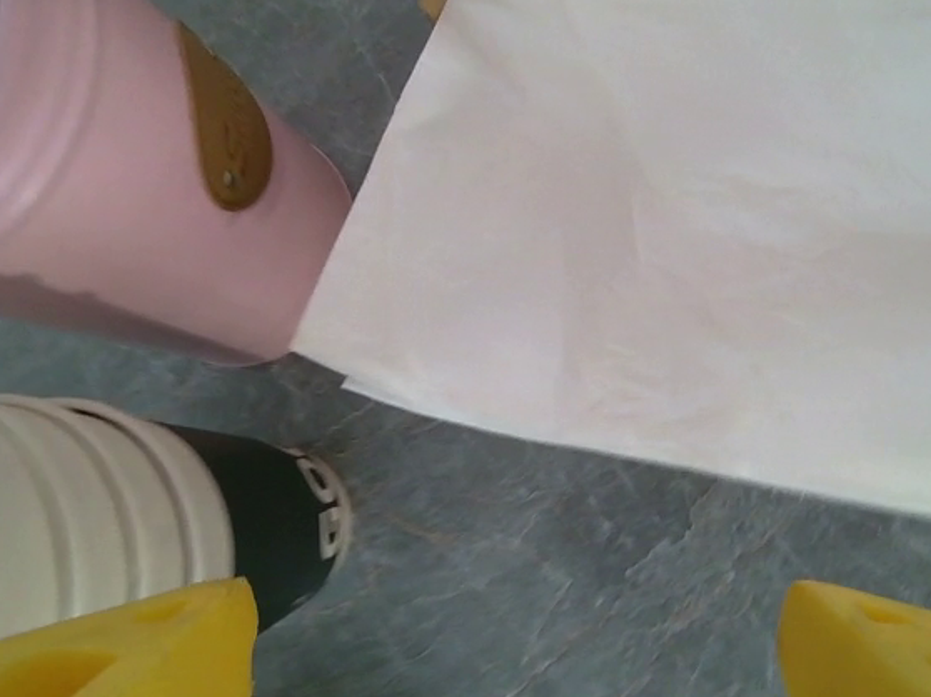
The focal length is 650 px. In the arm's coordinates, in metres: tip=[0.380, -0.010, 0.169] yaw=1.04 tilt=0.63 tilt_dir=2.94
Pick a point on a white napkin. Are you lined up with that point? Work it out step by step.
White napkin: at (708, 222)
Spot straight below the gripper: (614, 520)
Gap right in the image ≈ 0.036 m
Gap up in the image ≈ 0.097 m
Image right, in the arm's axes = (cos(yaw), sin(yaw)) = (cos(1.04), sin(1.04)) = (0.506, 0.862)
Image up, in the arm's axes = (-sin(yaw), cos(yaw)) = (-0.862, 0.506)
Move = gap right × image right + gap up × image up = 0.036 × (0.506, 0.862) + 0.097 × (-0.862, 0.506) = (-0.065, 0.080) m
Target = tip + move = (0.380, -0.010) + (-0.065, 0.080) = (0.315, 0.070) m
Length of the move = √((-0.065)² + 0.080²) = 0.103 m
Lined up (within 0.02 m)? 0.103 ≥ 0.02, so no
